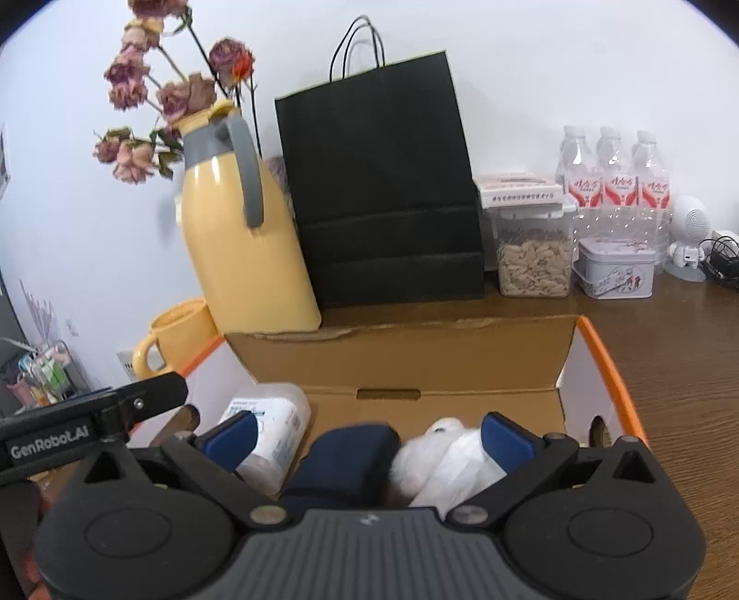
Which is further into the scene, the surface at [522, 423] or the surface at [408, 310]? The surface at [408, 310].
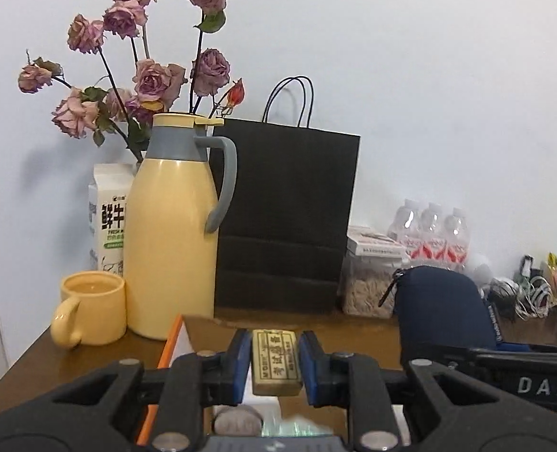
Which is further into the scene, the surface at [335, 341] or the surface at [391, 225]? The surface at [391, 225].
